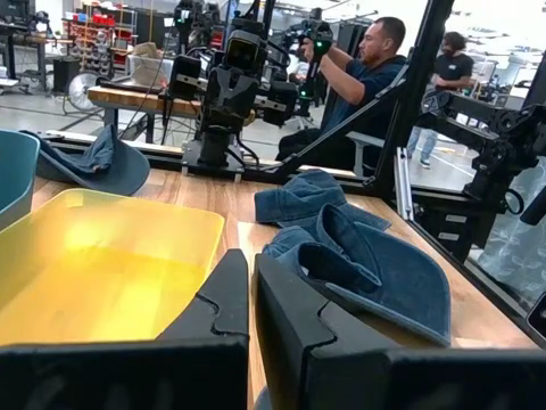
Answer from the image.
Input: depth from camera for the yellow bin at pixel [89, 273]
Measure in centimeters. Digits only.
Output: 39.2
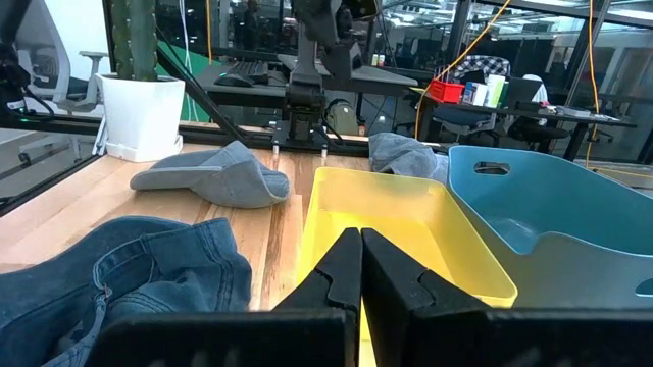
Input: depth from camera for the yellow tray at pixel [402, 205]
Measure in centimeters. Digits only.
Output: 49.8
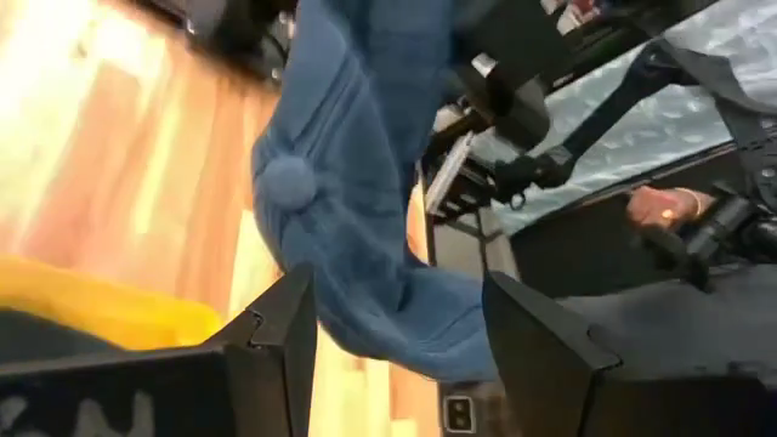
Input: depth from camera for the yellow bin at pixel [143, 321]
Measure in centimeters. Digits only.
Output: 31.9
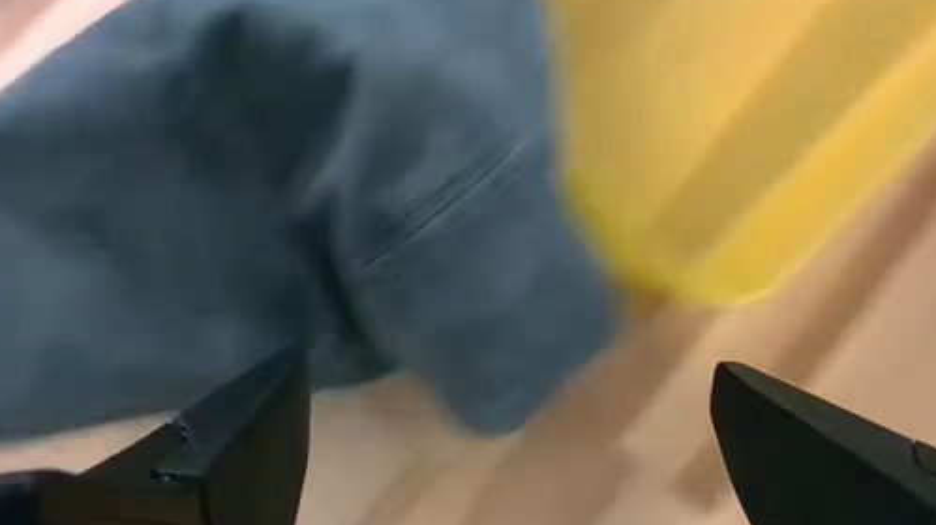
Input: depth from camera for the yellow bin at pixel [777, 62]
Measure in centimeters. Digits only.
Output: 24.5
